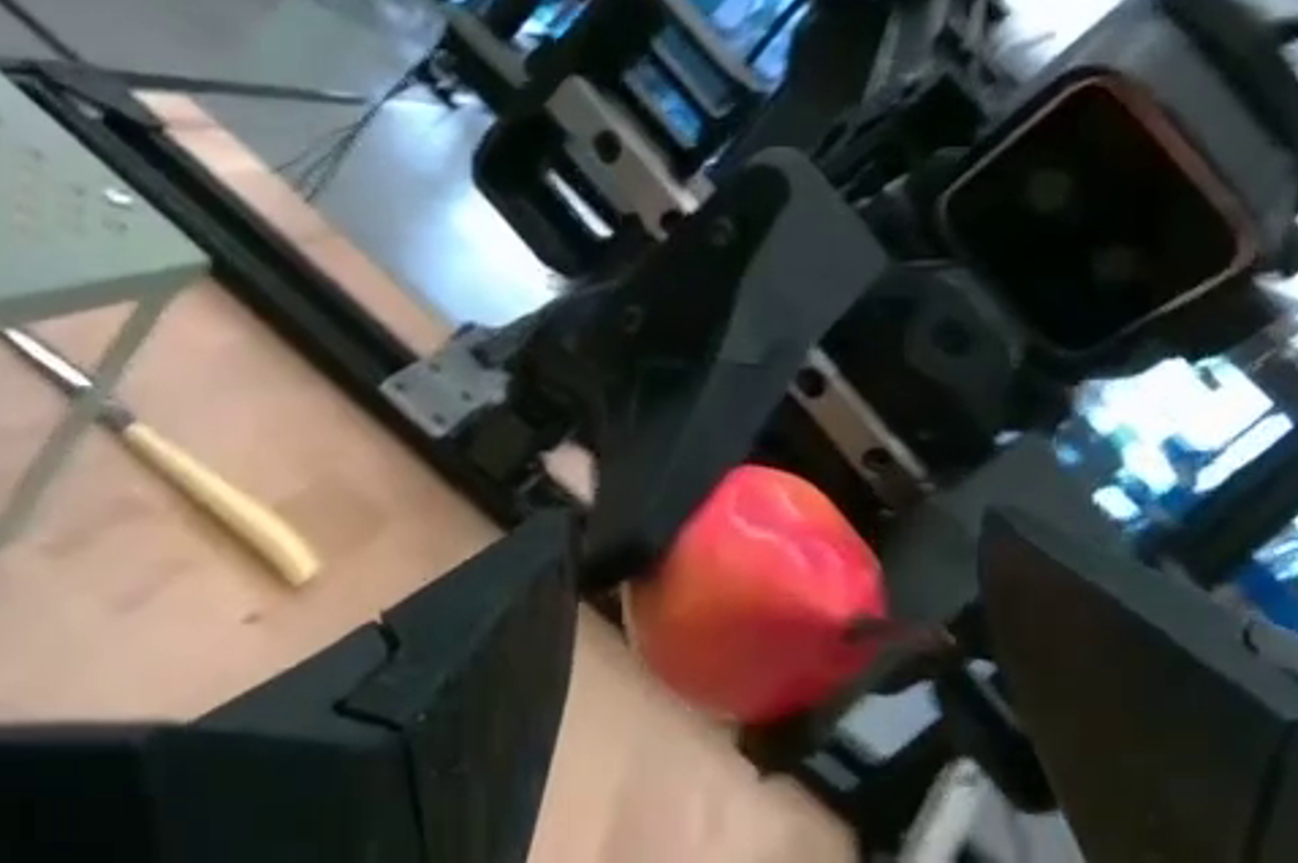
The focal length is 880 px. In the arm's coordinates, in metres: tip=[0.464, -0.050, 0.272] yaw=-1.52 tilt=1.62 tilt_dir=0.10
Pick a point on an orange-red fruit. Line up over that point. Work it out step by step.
Orange-red fruit: at (756, 595)
Spot straight below the gripper: (775, 536)
Offset right in the image ≈ 0.001 m
Offset up in the image ≈ -0.006 m
Image right, in the arm's axes = (cos(yaw), sin(yaw)) = (cos(-1.52), sin(-1.52)) = (0.051, -0.999)
Image up, in the arm's axes = (-sin(yaw), cos(yaw)) = (0.999, 0.051)
Move = offset right * image right + offset up * image up = 0.001 * (0.051, -0.999) + (-0.006) * (0.999, 0.051) = (-0.006, -0.001) m
Goal = tip + move = (0.464, -0.050) + (-0.006, -0.001) = (0.458, -0.051) m
Distance to move = sqrt((-0.006)^2 + (-0.001)^2) = 0.006 m
Already lined up (within 0.02 m)? 0.006 < 0.02, so yes
